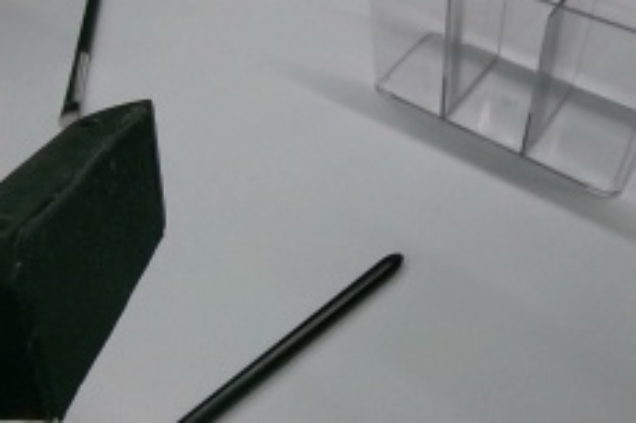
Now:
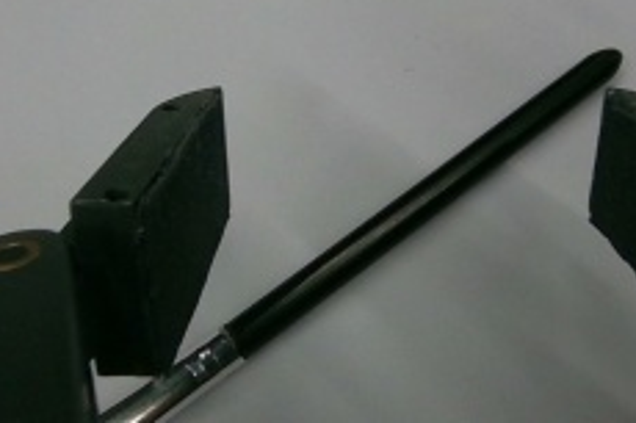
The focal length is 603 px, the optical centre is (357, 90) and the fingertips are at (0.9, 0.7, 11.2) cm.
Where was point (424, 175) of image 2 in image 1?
[276, 343]
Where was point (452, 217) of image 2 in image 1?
[290, 367]
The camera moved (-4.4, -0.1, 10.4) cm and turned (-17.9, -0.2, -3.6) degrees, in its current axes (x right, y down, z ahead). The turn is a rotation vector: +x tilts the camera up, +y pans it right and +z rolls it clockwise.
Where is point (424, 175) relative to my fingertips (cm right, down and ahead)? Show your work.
In image 1: (276, 343)
Lens distortion: small
Corrected for the turn = (276, 343) rotated by (17.9, 0.2, 3.6) degrees = (275, 136)
Parallax in x = 275 − 424 = -149 px
Pixels from centre = 275 − 357 = -82 px
Depth = (focal length × move right − pixels from centre × move ahead) / parallax = (603 × (-4.4) − (-82) × 10.4) / (-149) = (-2653.2 − (-852.8)) / (-149) = -1800.4 / (-149) = 12.1 cm
Right of the camera = (x − centre x) × depth / focal length = (424 − 357) × 12.1 / 603 = 1.3 cm
Down from the camera = (y − centre y) × depth / focal length = (175 − 90) × 12.1 / 603 = 1.7 cm
From the fingertips = (right, down, depth) − fingertips = (1.3, 1.7, 12.1) − (0.9, 0.7, 11.2) = (0.4, 1.0, 0.9) cm
Between the fingers? maybe
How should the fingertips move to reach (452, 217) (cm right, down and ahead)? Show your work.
In image 1: (290, 367)
Lens distortion: small
Corrected for the turn = (290, 367) rotated by (17.9, 0.2, 3.6) degrees = (288, 158)
Parallax in x = 288 − 452 = -164 px
Pixels from centre = 288 − 357 = -69 px
Depth = (focal length × move right − pixels from centre × move ahead) / parallax = (603 × (-4.4) − (-69) × 10.4) / (-164) = (-2653.2 − (-717.6)) / (-164) = -1935.6 / (-164) = 11.8 cm
Right of the camera = (x − centre x) × depth / focal length = (452 − 357) × 11.8 / 603 = 1.9 cm
Down from the camera = (y − centre y) × depth / focal length = (217 − 90) × 11.8 / 603 = 2.5 cm
From the fingertips = (right, down, depth) − fingertips = (1.9, 2.5, 11.8) − (0.9, 0.7, 11.2) = (1.0, 1.8, 0.6) cm
Between the fingers? no
